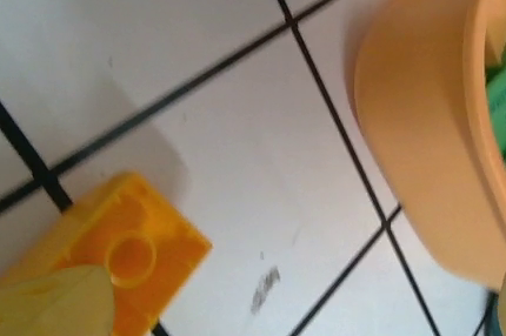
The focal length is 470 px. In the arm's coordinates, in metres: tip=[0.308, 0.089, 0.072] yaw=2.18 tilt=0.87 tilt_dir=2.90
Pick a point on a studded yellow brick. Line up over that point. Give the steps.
Studded yellow brick: pixel (119, 257)
Where the gripper would land: (204, 255)
Offset right in the image ≈ -0.022 m
Offset up in the image ≈ 0.002 m
Image right, in the arm's axes = (cos(yaw), sin(yaw)) = (cos(2.18), sin(2.18)) = (-0.572, 0.820)
Image up, in the arm's axes = (-sin(yaw), cos(yaw)) = (-0.820, -0.572)
Move = offset right · image right + offset up · image up = -0.022 · (-0.572, 0.820) + 0.002 · (-0.820, -0.572) = (0.011, -0.019) m
Target = tip + move = (0.308, 0.089) + (0.011, -0.019) = (0.319, 0.070) m
Distance to move = √(0.011² + (-0.019)²) = 0.022 m
Already lined up (within 0.02 m)? 0.022 ≥ 0.02, so no
